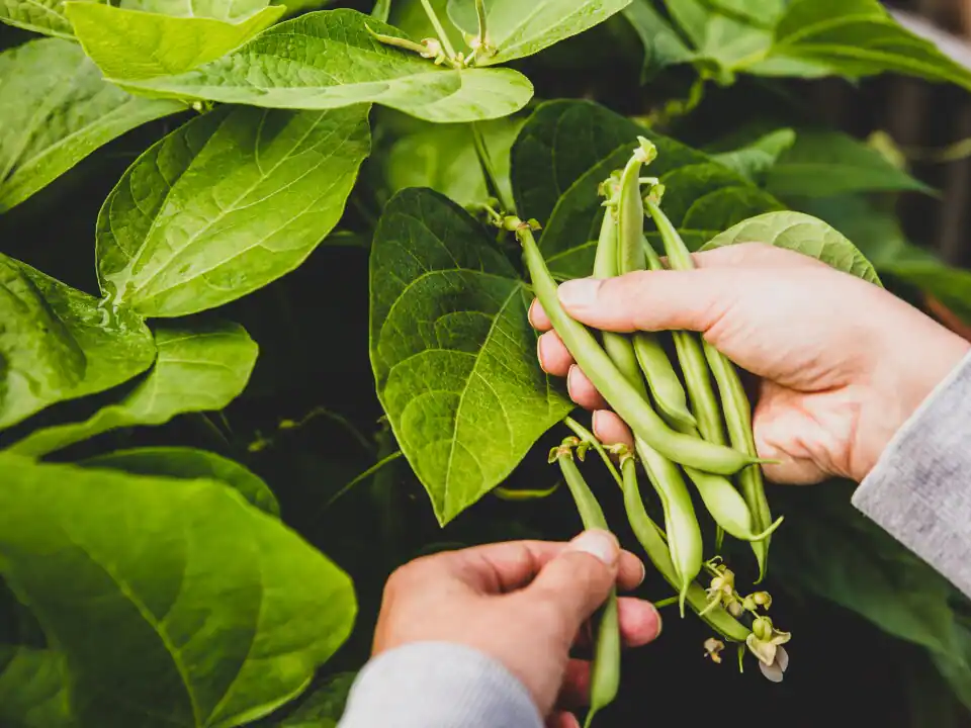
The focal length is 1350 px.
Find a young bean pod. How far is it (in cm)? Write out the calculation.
Location: (725, 387)
Edge pixels: (655, 185), (761, 578)
Size in pixels = sqrt((761 - 655)^2 + (578 - 185)^2) = 407 px
True size: about 14.3 cm
Depth = focal length * true size / size in pixels = 1350 * 14.3 / 407 = 47.4 cm
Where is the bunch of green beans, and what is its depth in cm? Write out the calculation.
Location: (660, 422)
Edge pixels: (610, 180), (715, 654)
Size in pixels = sqrt((715 - 610)^2 + (654 - 180)^2) = 485 px
True size: about 16.7 cm
Depth = focal length * true size / size in pixels = 1350 * 16.7 / 485 = 46.5 cm
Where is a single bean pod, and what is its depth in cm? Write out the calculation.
Location: (615, 378)
Edge pixels: (504, 220), (724, 474)
Size in pixels = sqrt((724 - 504)^2 + (474 - 220)^2) = 336 px
True size: about 11.4 cm
Depth = focal length * true size / size in pixels = 1350 * 11.4 / 336 = 45.8 cm
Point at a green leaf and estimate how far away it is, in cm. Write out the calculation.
Location: (343, 75)
Edge pixels: (114, 79), (530, 87)
Size in pixels = sqrt((530 - 114)^2 + (87 - 79)^2) = 416 px
True size: about 13.3 cm
Depth = focal length * true size / size in pixels = 1350 * 13.3 / 416 = 43.2 cm
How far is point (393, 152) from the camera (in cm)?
52.9
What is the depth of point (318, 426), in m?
0.514
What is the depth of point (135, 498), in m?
0.357
